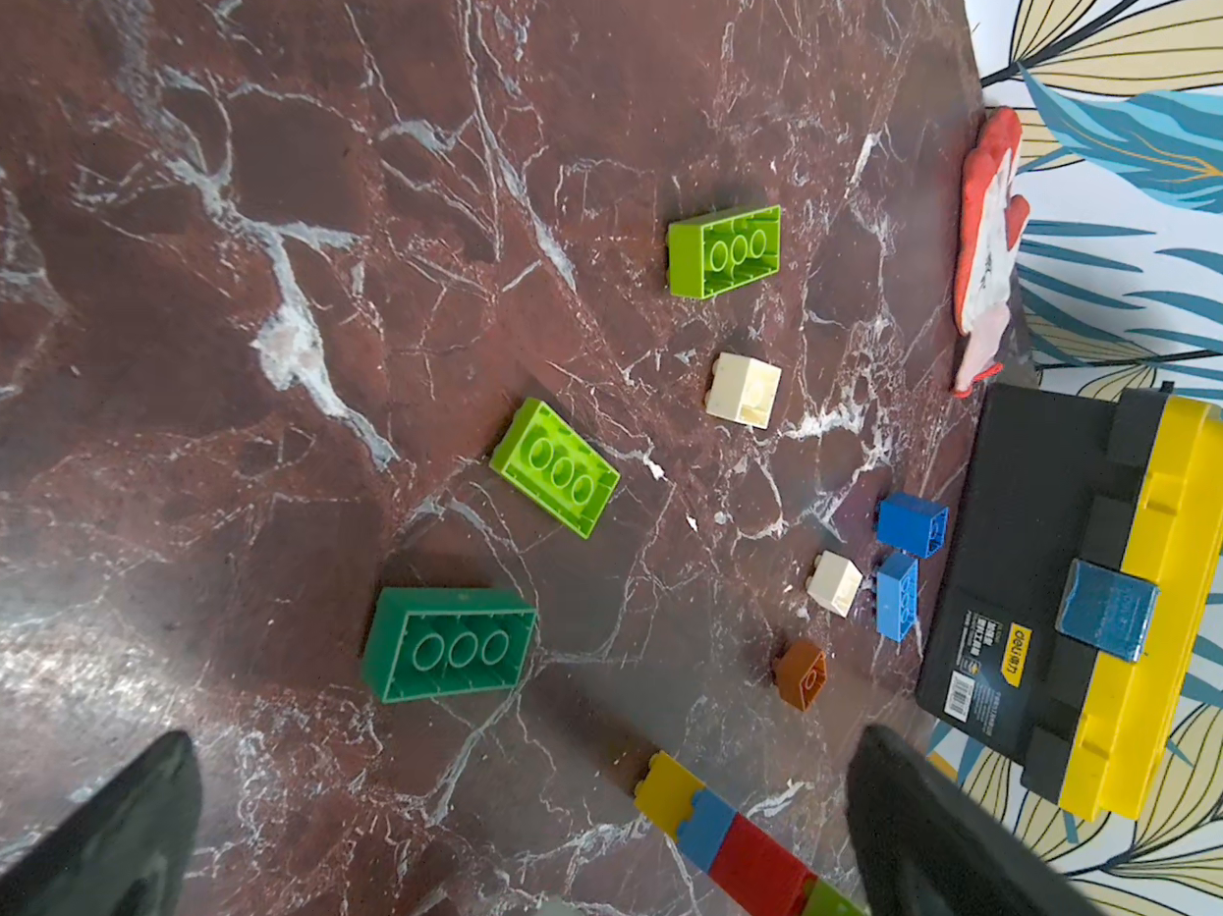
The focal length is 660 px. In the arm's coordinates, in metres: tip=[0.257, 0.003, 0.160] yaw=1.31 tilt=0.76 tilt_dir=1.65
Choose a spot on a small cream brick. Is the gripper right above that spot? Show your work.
Small cream brick: at (745, 381)
Going straight down, the gripper lands at: (206, 469)
Error right in the image ≈ 0.251 m
Error up in the image ≈ -0.010 m (measured in the arm's xy plane; from this camera angle, the point appears above the landing spot)
Image right, in the arm's axes = (cos(yaw), sin(yaw)) = (cos(1.31), sin(1.31)) = (0.258, 0.966)
Image up, in the arm's axes = (-sin(yaw), cos(yaw)) = (-0.966, 0.258)
Move = error right · image right + error up · image up = 0.251 · (0.258, 0.966) + (-0.010) · (-0.966, 0.258) = (0.074, 0.240) m
Target = tip + move = (0.257, 0.003) + (0.074, 0.240) = (0.331, 0.243) m
Length of the move = √(0.074² + 0.240²) = 0.251 m
Lined up (within 0.02 m)? 0.251 ≥ 0.02, so no
